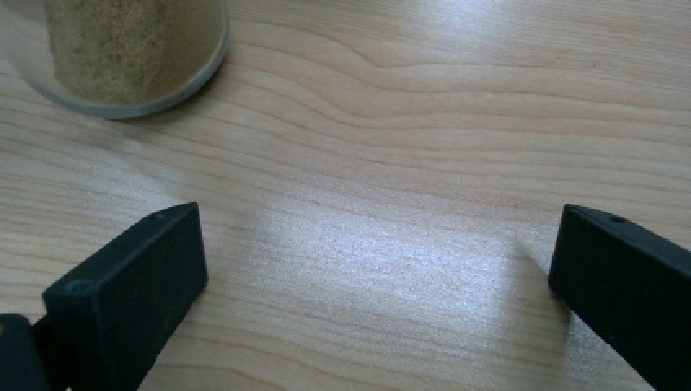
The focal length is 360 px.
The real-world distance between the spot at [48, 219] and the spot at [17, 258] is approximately 0.017 m.
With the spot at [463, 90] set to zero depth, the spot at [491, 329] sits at -0.044 m.
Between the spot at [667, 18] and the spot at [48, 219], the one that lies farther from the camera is the spot at [667, 18].
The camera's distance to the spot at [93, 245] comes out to 0.136 m.
